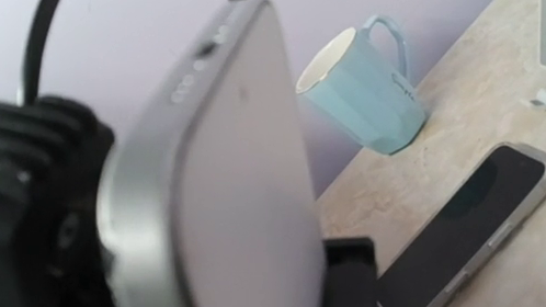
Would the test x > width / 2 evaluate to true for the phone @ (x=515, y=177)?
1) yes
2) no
1) yes
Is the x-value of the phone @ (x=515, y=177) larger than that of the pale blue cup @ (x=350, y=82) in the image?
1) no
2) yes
2) yes
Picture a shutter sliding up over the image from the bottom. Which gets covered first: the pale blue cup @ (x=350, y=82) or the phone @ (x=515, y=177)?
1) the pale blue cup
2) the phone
2) the phone
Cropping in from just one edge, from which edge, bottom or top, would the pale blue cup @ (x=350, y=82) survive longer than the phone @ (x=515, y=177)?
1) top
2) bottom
2) bottom
